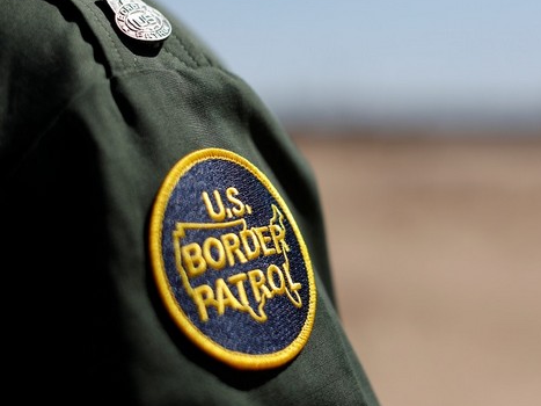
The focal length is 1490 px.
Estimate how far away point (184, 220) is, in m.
0.600
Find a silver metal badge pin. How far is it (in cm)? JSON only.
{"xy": [136, 15], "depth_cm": 64.9}
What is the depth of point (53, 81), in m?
0.604
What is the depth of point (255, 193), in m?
0.639
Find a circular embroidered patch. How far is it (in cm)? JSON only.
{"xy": [231, 262], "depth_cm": 61.0}
